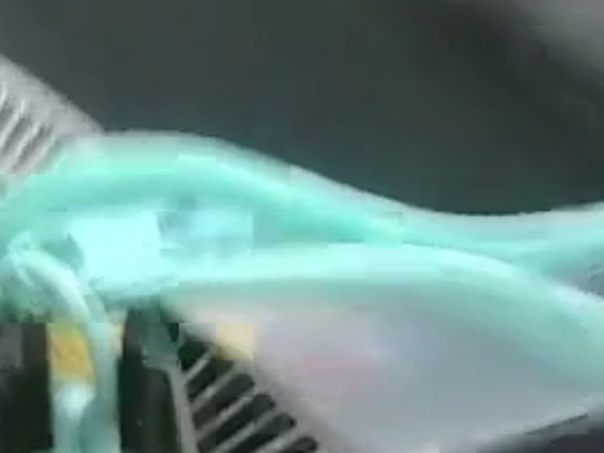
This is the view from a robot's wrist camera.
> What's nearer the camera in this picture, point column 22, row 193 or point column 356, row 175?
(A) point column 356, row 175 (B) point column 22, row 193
B
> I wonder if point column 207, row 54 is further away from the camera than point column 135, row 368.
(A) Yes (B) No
A
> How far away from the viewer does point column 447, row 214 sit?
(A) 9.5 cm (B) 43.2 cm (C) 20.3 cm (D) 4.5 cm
B
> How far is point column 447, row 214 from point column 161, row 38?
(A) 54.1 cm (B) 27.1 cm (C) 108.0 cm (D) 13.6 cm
D
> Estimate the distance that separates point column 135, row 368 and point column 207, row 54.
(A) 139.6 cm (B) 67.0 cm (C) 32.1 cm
C
